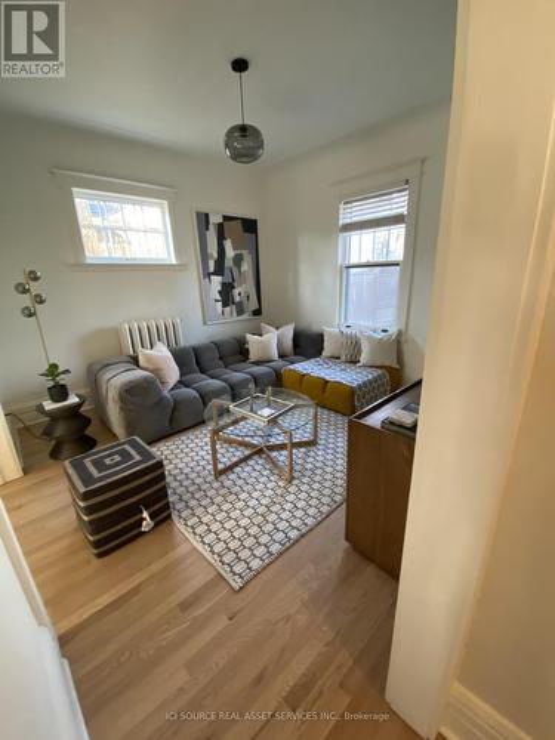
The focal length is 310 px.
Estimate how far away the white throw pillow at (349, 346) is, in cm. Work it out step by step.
Endpoints: (351, 329), (350, 363)
Actual size ≈ 39.0 cm
Apparent size = √((351 - 350)² + (363 - 329)²) = 34 px
Distance = focal length × actual size / apparent size = 310 × 39.0 / 34 = 355.6 cm
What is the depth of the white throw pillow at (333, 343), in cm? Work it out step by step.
Endpoints: (333, 327), (331, 358)
Actual size ≈ 37.5 cm
Apparent size = √((333 - 331)² + (358 - 327)²) = 31 px
Distance = focal length × actual size / apparent size = 310 × 37.5 / 31 = 375.0 cm
